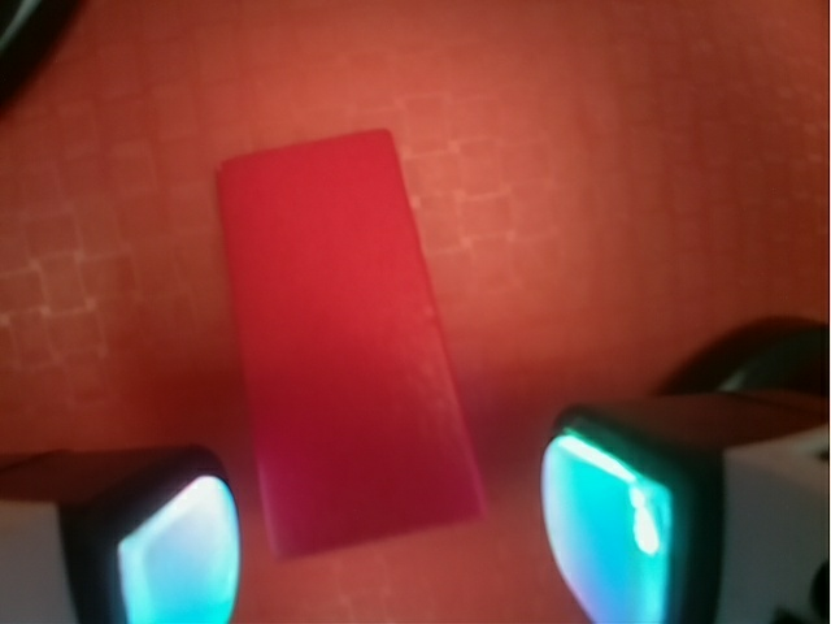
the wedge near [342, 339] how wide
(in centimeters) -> about 2.8 centimeters
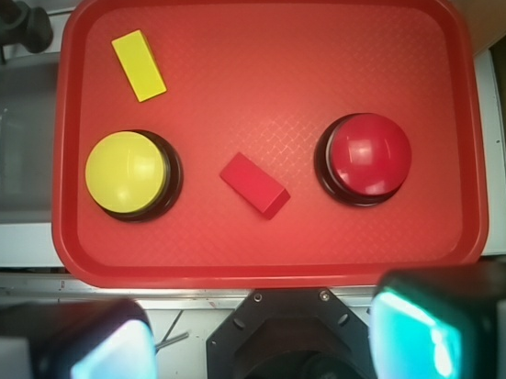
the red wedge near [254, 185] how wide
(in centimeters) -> about 3.1 centimeters
